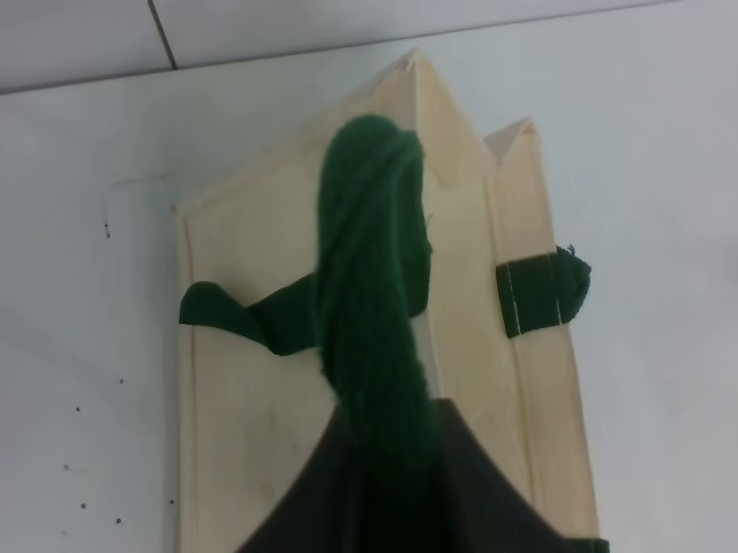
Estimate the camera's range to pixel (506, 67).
Pixel (506, 67) sits about 53.8 cm away.
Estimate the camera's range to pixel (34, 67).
Pixel (34, 67) sits about 51.0 cm away.
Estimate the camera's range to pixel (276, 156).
Pixel (276, 156) sits about 48.9 cm away.
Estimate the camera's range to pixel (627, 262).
Pixel (627, 262) sits about 50.8 cm away.
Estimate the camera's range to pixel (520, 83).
Pixel (520, 83) sits about 53.5 cm away.
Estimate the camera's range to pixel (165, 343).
Pixel (165, 343) sits about 48.3 cm away.
